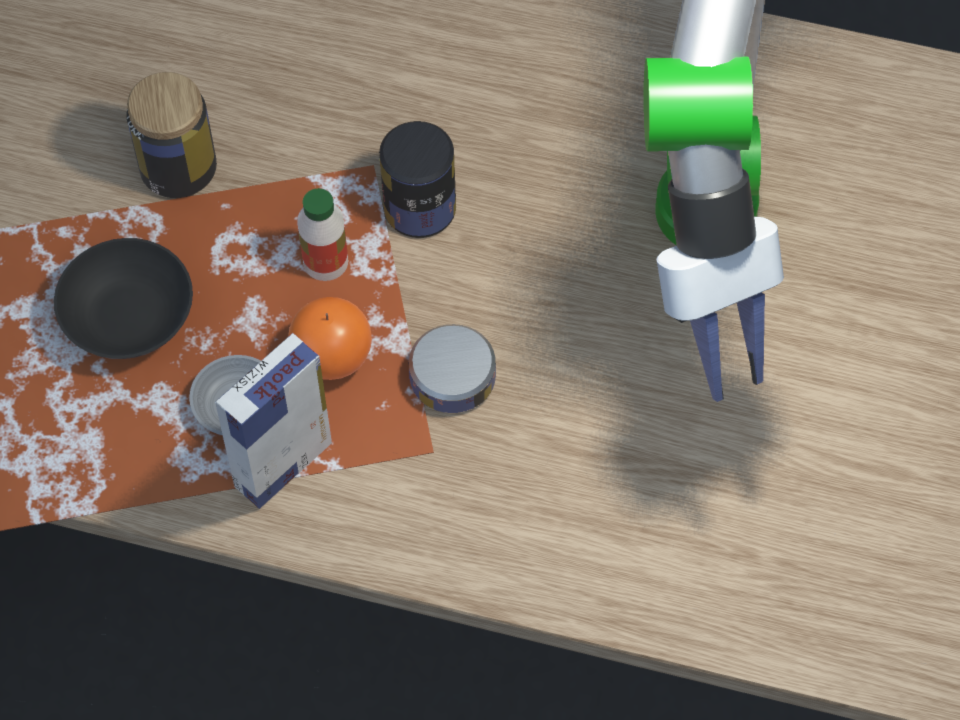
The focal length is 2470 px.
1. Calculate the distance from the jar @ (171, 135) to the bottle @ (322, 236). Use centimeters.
18 centimetres
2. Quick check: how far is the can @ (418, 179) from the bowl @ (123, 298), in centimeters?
32 centimetres
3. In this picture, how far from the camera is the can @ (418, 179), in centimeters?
242 centimetres
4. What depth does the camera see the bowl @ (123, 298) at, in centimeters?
248 centimetres
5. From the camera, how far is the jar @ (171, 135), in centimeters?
244 centimetres
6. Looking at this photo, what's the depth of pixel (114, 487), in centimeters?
238 centimetres
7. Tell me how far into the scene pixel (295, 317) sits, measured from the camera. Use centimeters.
240 centimetres
